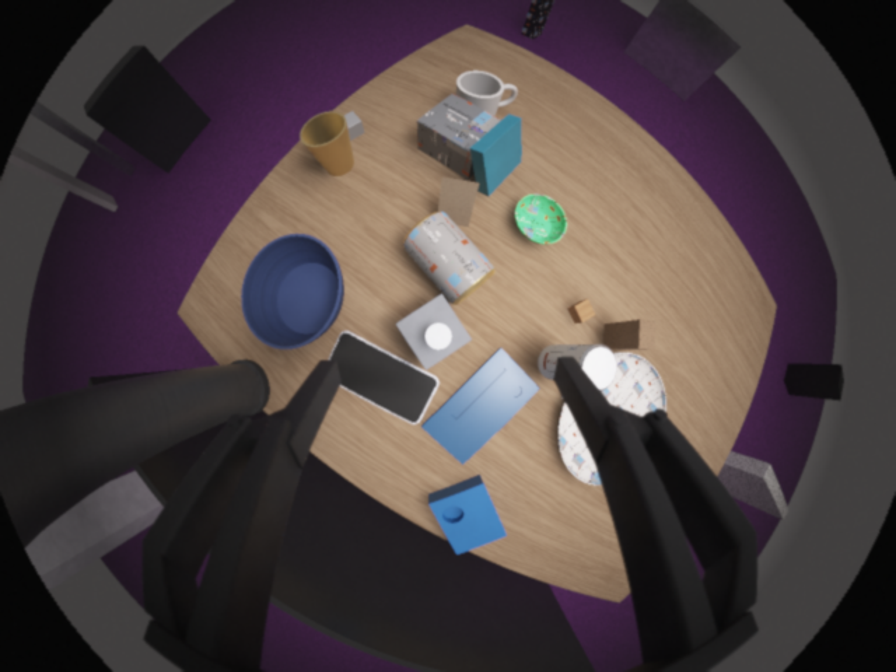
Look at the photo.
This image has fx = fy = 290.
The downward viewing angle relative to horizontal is 86°.
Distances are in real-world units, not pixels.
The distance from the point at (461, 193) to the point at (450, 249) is 0.088 m.
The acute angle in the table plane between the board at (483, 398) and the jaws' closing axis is 44°.
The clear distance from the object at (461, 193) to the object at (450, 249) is 0.013 m.
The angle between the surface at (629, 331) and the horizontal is 90°.
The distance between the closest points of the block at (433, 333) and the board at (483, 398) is 0.043 m.
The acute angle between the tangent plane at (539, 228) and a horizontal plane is 0°.
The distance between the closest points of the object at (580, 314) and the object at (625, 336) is 0.035 m.
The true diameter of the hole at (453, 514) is 0.032 m.
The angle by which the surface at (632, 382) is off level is 0°.
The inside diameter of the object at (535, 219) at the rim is 0.079 m.
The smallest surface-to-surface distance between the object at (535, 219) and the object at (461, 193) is 0.065 m.
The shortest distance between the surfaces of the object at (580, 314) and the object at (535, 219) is 0.098 m.
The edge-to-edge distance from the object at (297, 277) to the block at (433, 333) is 0.075 m.
